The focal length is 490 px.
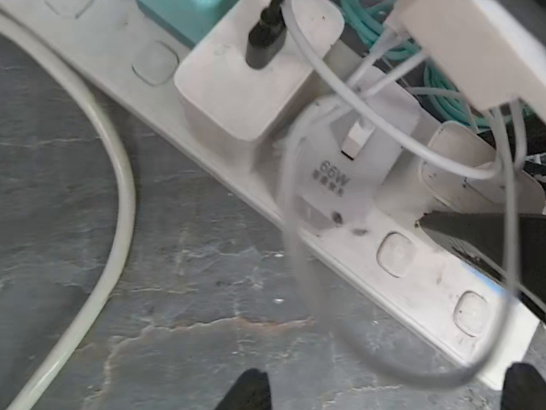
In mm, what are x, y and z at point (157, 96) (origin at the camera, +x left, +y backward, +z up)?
(44, -211, 42)

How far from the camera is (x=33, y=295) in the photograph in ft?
0.770

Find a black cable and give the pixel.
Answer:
[270,28]

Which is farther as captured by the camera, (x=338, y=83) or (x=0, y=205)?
(x=0, y=205)

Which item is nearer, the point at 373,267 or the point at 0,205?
the point at 373,267

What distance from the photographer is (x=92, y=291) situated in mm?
235

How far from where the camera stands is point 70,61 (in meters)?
0.213

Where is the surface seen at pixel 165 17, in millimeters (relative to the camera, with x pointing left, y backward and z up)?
(39, -192, 67)

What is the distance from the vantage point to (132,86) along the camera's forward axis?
211 millimetres

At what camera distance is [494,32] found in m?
0.066

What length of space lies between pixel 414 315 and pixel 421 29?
0.155 metres

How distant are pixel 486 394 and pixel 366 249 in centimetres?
9.9

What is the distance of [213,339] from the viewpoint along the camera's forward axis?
23.6cm

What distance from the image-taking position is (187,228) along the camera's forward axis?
0.238 metres

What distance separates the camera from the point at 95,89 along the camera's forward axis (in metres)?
0.240

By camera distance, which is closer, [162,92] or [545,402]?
[545,402]

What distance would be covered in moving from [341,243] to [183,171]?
0.262ft

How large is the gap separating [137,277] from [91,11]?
0.105m
